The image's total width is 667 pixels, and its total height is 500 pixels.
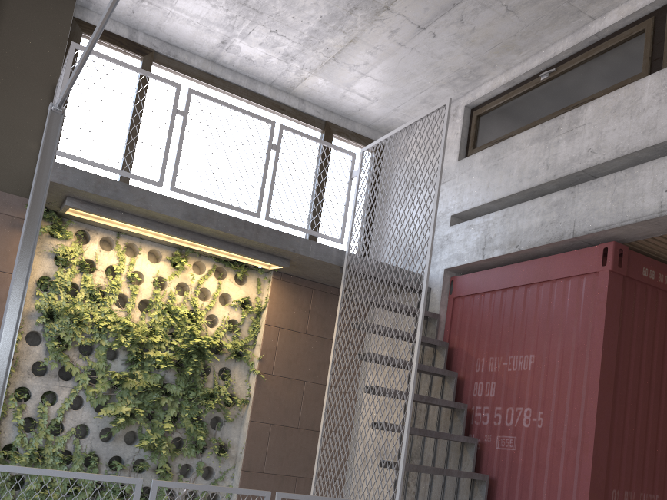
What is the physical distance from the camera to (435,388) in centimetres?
632

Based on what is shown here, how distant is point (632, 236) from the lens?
5157mm

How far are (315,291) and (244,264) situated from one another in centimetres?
84

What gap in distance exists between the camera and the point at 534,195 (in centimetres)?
611

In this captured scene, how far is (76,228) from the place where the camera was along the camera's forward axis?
638cm

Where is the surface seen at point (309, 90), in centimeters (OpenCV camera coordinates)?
(-26, -171, 766)

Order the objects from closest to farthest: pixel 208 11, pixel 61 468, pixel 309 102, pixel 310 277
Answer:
pixel 61 468
pixel 208 11
pixel 310 277
pixel 309 102

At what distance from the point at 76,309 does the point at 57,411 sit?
3.09ft

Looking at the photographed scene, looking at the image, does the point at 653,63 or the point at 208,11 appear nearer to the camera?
the point at 653,63

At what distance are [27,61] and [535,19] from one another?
445cm

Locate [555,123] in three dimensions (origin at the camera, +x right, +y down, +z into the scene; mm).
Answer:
(1883, -1059, 5935)

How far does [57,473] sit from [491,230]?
13.7 ft

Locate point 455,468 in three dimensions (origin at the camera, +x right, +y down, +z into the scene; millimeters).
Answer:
(1081, 1929, 5754)

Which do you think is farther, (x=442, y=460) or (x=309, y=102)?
(x=309, y=102)

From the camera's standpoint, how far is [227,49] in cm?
714

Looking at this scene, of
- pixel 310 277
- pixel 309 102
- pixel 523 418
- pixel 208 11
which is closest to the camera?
pixel 523 418

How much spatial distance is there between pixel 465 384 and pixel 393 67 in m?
3.20

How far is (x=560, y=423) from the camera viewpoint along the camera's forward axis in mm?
5050

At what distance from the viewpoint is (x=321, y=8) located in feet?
20.6

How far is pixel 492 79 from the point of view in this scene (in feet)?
22.7

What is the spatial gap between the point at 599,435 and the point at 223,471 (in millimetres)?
3684

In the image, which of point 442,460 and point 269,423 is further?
point 269,423

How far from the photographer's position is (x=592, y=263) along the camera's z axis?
524 centimetres
